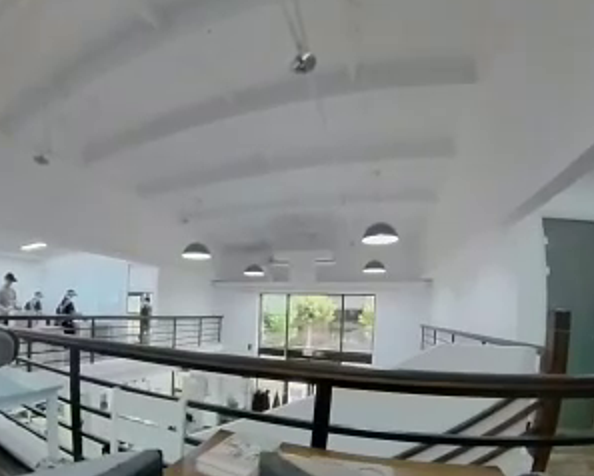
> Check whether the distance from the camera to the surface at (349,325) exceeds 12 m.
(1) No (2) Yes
(1)
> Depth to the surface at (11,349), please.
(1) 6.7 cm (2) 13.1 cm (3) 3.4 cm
(2)
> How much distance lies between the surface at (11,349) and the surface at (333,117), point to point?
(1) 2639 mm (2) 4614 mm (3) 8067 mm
(2)
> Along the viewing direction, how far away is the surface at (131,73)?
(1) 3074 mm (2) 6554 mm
(1)
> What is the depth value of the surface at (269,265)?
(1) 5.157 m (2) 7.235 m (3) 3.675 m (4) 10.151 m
(2)
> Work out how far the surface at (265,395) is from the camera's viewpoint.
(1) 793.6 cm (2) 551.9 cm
(1)
